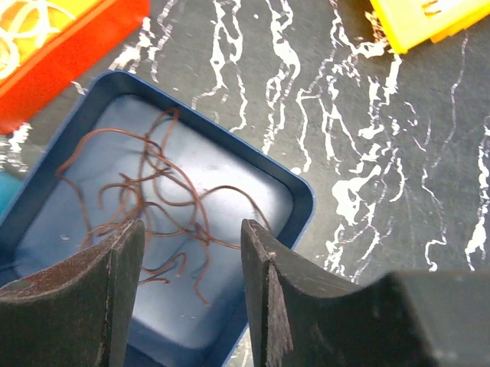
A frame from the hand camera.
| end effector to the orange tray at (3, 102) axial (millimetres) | 122 |
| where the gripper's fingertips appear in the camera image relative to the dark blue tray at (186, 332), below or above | above |
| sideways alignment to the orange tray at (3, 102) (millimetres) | left by 141 |
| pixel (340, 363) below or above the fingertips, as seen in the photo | below |
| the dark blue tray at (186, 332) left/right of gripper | left |
